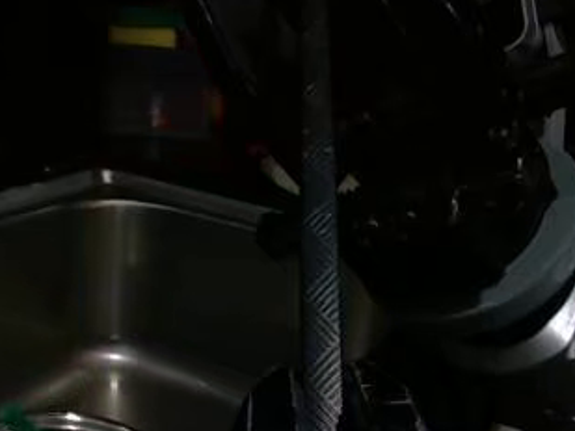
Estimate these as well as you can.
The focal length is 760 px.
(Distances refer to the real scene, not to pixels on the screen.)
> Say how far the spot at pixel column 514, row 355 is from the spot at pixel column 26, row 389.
0.550 metres
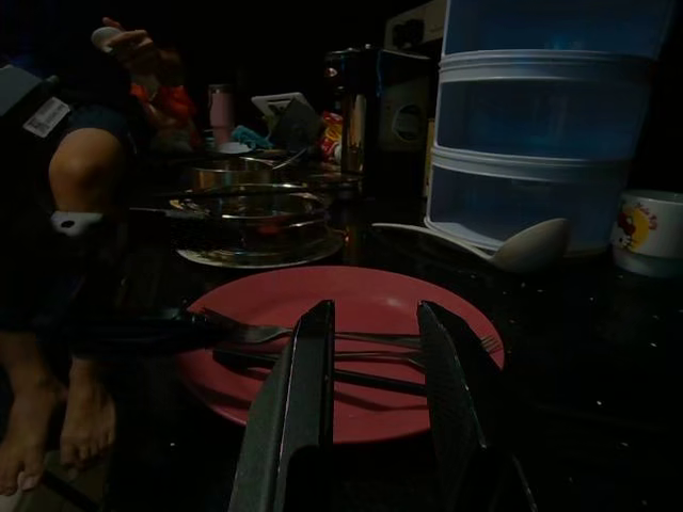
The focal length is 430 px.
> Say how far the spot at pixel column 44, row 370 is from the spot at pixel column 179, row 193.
0.642 metres
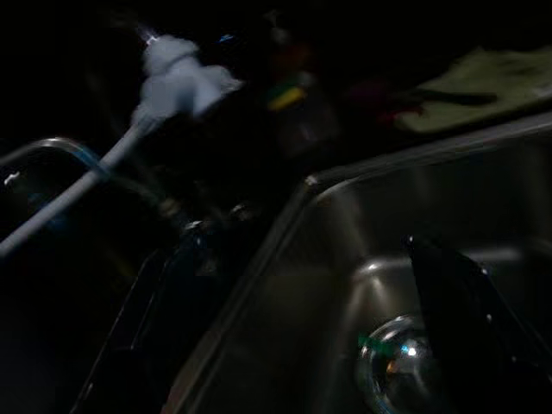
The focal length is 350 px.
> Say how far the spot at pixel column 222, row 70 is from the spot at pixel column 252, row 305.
0.268 metres
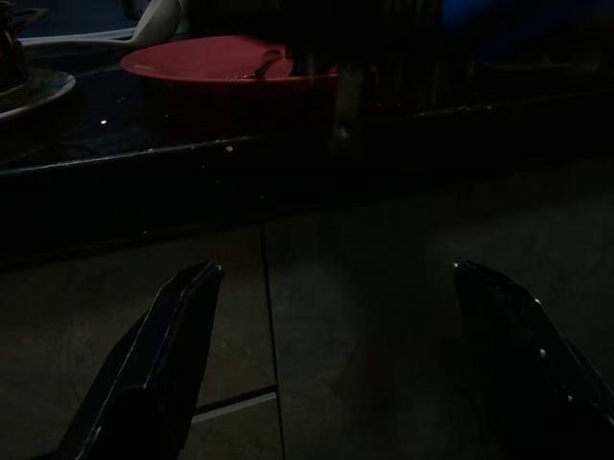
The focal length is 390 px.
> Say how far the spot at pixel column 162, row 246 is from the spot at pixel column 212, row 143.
0.082 metres
